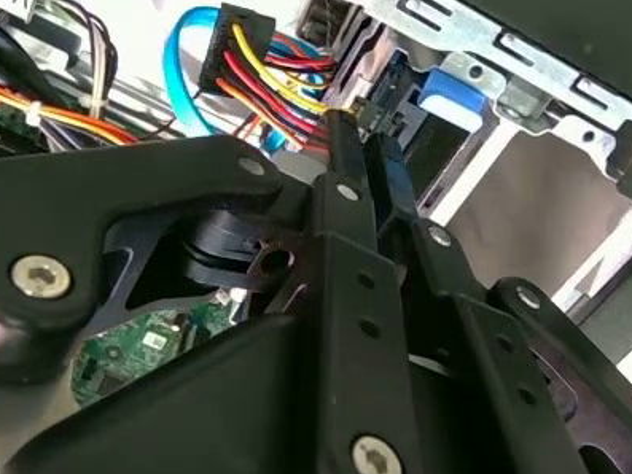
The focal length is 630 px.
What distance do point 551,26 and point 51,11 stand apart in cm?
22.2

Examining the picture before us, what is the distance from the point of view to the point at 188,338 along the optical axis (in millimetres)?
367

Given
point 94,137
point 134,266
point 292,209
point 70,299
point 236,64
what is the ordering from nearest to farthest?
point 70,299 → point 134,266 → point 292,209 → point 236,64 → point 94,137

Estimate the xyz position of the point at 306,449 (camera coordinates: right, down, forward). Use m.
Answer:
(-0.001, 0.022, 0.067)

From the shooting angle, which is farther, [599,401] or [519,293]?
[519,293]

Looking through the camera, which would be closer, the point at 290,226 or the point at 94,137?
the point at 290,226

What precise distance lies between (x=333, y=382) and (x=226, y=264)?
1.83 inches

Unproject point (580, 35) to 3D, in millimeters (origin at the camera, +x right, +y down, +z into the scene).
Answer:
(58, -44, 135)

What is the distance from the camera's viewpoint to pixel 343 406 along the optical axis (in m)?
0.070

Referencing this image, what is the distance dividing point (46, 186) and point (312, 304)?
39 mm

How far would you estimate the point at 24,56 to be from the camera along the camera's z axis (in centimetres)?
22.8

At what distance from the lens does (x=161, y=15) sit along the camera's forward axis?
305 mm

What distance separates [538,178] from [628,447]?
7.02 inches

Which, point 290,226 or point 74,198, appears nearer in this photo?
point 74,198

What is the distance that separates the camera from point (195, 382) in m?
0.073

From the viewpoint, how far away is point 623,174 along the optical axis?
15.9cm

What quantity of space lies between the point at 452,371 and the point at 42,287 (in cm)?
5.9

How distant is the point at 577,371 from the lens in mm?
107

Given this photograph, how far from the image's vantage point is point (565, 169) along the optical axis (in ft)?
0.791

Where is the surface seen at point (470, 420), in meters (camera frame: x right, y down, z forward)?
(0.021, 0.025, 0.087)

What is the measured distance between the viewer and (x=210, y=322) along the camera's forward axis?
376mm

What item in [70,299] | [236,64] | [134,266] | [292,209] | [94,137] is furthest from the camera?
[94,137]

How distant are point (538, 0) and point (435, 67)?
3.1cm
